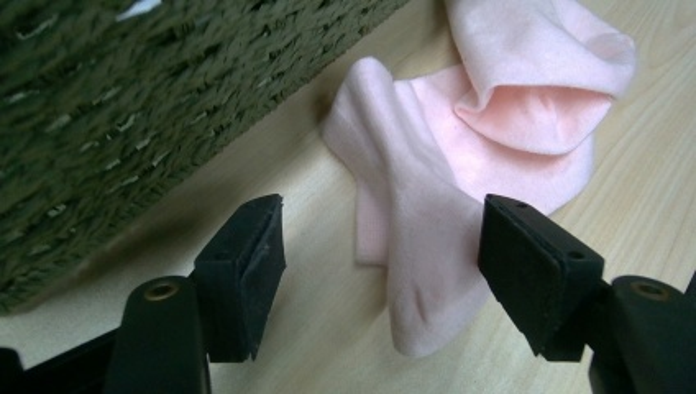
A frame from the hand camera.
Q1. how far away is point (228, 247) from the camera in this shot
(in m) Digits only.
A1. 0.072

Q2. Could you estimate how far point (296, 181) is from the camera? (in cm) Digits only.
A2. 13.9

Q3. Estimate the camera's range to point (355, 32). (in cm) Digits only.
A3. 14.9

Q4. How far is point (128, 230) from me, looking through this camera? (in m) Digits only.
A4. 0.122

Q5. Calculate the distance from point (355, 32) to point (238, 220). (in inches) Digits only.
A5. 4.1

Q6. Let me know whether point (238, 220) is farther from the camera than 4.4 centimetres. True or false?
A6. True

